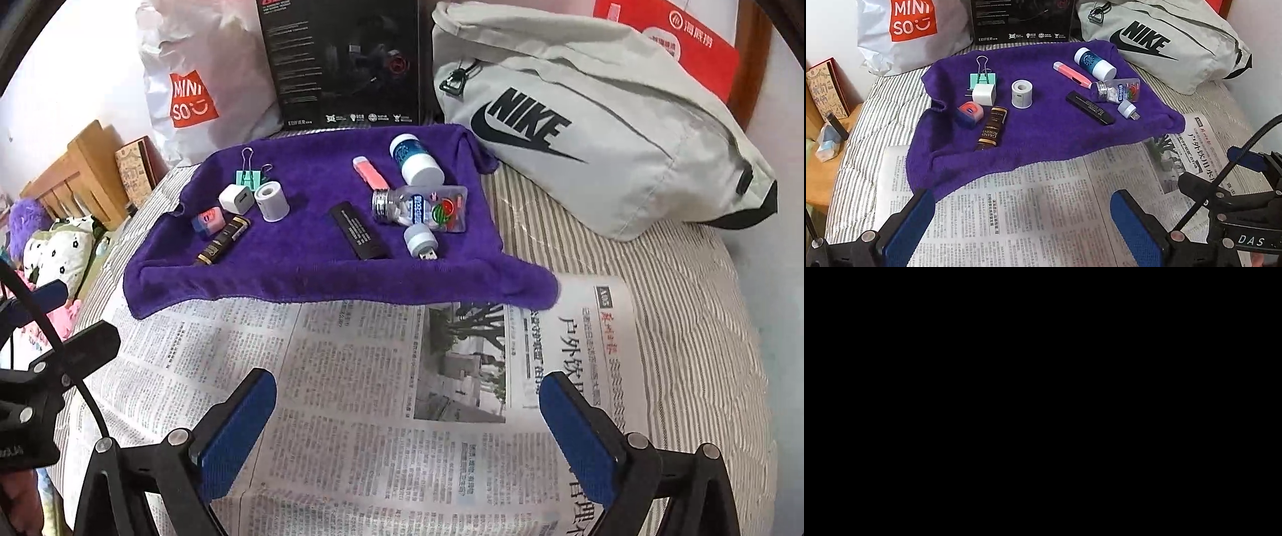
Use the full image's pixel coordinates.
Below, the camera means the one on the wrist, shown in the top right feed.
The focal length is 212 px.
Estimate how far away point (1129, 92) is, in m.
0.29
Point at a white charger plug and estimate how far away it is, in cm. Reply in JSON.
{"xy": [984, 94], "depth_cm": 28.8}
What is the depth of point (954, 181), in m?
0.23
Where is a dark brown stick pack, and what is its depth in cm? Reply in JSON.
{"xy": [991, 133], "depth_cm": 26.3}
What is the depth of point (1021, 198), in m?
0.23
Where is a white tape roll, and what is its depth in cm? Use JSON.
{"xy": [1022, 94], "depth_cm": 28.5}
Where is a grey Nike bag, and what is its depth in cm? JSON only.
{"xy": [1157, 30], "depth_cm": 30.6}
